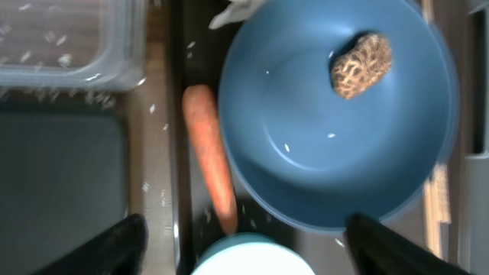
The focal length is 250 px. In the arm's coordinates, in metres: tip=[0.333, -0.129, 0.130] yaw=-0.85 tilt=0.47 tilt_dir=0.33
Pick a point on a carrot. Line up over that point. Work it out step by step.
Carrot: pixel (199, 106)
Where the gripper would land: (218, 174)
Gap right in the image ≈ -0.016 m
Gap up in the image ≈ 0.056 m
Image right, in the arm's axes = (cos(yaw), sin(yaw)) = (cos(-0.85), sin(-0.85)) = (0.660, -0.751)
Image up, in the arm's axes = (-sin(yaw), cos(yaw)) = (0.751, 0.660)
Move = gap right × image right + gap up × image up = -0.016 × (0.660, -0.751) + 0.056 × (0.751, 0.660) = (0.031, 0.049) m
Goal = tip + move = (0.333, -0.129) + (0.031, 0.049) = (0.364, -0.080) m
Distance to move = √(0.031² + 0.049²) = 0.058 m
Already lined up (within 0.02 m)? 0.058 ≥ 0.02, so no
